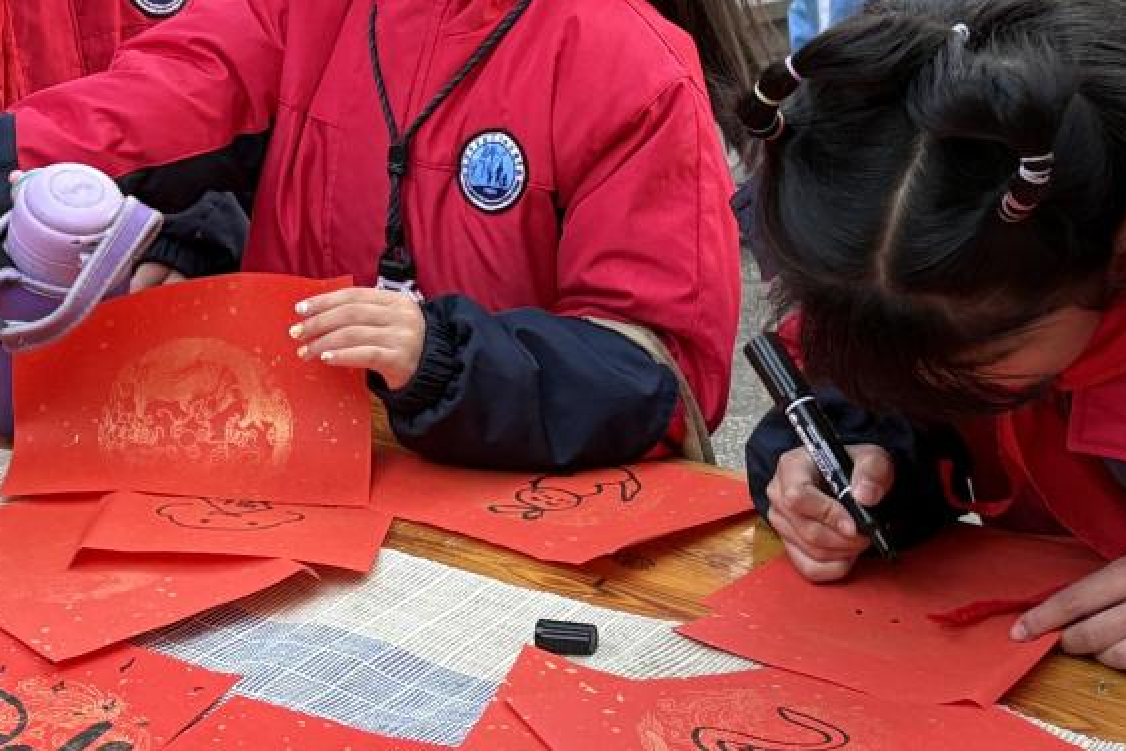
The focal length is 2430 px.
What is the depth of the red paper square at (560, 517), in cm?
201.4
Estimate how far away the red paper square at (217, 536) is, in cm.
194.3
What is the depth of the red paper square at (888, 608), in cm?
180.5
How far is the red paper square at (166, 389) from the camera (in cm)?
209.2
